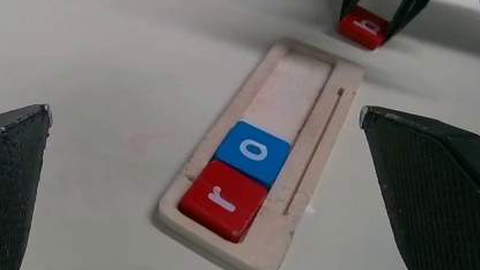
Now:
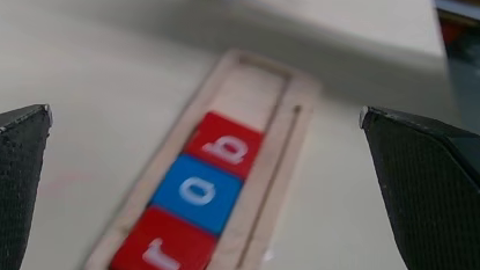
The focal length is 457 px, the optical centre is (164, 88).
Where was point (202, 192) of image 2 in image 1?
[257, 152]
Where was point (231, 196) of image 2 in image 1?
[281, 156]
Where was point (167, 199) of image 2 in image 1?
[227, 155]
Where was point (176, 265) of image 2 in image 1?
[233, 207]
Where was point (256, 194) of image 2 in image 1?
[301, 158]
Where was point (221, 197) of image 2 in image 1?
[273, 156]
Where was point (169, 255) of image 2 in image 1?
[227, 199]
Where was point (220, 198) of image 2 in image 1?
[272, 157]
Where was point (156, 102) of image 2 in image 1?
[217, 79]
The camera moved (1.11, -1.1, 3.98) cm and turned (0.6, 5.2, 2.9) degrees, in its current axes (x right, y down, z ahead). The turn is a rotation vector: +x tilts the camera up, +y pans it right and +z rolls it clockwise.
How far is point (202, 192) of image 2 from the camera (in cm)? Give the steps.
In image 1: (257, 152)
Lens distortion: small
With the camera's turn undone = (257, 152) rotated by (-0.6, -5.2, -2.9) degrees = (218, 152)
Parallax in y = 152 - 192 = -40 px
Pixels from centre = 152 - 88 = 64 px
Depth = (focal length * move down - pixels from centre * move ahead) / parallax = (457 * (-1.1) - 64 * 3.98) / (-40) = (-502.7 - 254.72) / (-40) = -757.42 / (-40) = 18.9 cm
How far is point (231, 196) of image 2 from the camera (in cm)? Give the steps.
In image 1: (281, 156)
Lens distortion: small
With the camera's turn undone = (281, 156) rotated by (-0.6, -5.2, -2.9) degrees = (241, 155)
Parallax in y = 155 - 196 = -41 px
Pixels from centre = 155 - 88 = 67 px
Depth = (focal length * move down - pixels from centre * move ahead) / parallax = (457 * (-1.1) - 67 * 3.98) / (-41) = (-502.7 - 266.66) / (-41) = -769.36 / (-41) = 18.8 cm
